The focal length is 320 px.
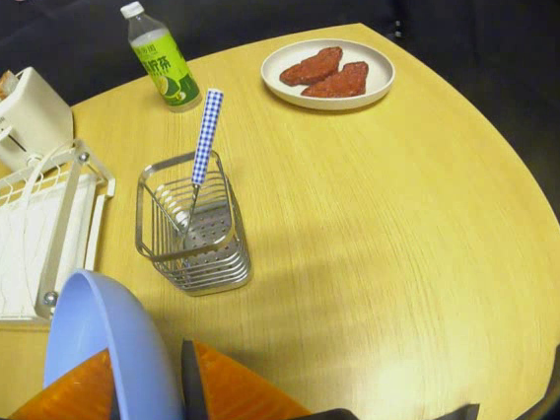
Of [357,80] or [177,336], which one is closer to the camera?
[177,336]

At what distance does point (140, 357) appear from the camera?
92 millimetres

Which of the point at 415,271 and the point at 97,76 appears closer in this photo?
the point at 415,271

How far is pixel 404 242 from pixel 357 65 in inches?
12.19

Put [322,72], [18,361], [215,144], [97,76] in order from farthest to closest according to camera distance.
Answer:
[97,76]
[322,72]
[215,144]
[18,361]

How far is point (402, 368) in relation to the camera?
209 millimetres

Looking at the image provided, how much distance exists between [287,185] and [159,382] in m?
0.27

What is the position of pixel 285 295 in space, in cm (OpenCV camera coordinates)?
(0.8, 8.1, 26.6)

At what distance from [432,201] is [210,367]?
0.27m

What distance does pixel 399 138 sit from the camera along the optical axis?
0.36m

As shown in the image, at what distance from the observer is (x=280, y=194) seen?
33.2 cm

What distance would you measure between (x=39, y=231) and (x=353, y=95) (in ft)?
1.56

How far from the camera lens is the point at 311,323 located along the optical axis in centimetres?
24.6

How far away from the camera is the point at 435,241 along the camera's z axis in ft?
0.89

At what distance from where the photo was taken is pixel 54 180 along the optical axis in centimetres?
41.2

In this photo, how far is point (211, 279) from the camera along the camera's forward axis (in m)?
0.25

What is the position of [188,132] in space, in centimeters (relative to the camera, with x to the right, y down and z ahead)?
(-12.0, -12.3, 42.1)

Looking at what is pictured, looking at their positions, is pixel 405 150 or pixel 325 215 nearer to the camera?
pixel 325 215

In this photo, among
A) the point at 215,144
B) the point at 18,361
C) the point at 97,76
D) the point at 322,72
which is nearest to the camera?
the point at 18,361

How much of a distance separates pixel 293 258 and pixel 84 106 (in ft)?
1.83

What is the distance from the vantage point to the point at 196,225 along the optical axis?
0.31 meters

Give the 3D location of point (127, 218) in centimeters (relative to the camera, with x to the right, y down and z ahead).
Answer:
(-17.5, 1.1, 34.3)

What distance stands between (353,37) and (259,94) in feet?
0.91
